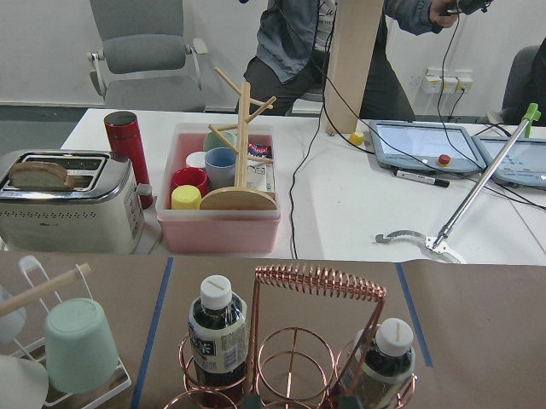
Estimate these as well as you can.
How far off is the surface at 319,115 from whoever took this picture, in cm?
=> approx. 124.7cm
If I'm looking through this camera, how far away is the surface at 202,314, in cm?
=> approx. 39.3cm
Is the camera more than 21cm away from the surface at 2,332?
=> yes
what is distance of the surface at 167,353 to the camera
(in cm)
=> approx. 55.8cm
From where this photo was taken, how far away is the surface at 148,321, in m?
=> approx. 0.593m
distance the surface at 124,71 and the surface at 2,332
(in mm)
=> approx. 1919mm
